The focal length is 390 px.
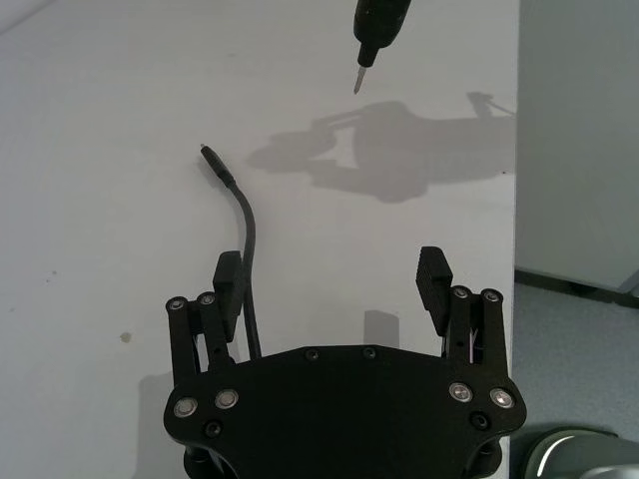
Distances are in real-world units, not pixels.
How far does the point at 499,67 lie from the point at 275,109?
0.184 m

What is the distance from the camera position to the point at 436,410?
0.096 meters

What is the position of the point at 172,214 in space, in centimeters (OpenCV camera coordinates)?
(-9.1, -1.7, 24.5)

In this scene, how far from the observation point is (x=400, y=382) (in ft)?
0.340

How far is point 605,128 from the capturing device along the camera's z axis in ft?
2.442

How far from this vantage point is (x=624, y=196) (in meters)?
0.832

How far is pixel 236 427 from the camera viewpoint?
0.095 meters

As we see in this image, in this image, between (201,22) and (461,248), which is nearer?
(461,248)

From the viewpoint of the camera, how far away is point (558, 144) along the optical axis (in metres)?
0.799

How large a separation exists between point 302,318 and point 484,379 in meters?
0.105

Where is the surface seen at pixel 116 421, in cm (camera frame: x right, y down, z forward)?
(-9.0, 8.1, 17.3)

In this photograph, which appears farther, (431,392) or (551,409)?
(551,409)

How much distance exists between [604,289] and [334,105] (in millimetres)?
1181

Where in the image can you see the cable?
(250,235)

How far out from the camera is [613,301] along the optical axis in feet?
3.597

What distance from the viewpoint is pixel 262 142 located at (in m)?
0.281

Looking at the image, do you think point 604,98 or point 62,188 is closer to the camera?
point 62,188

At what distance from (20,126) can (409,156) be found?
307 millimetres
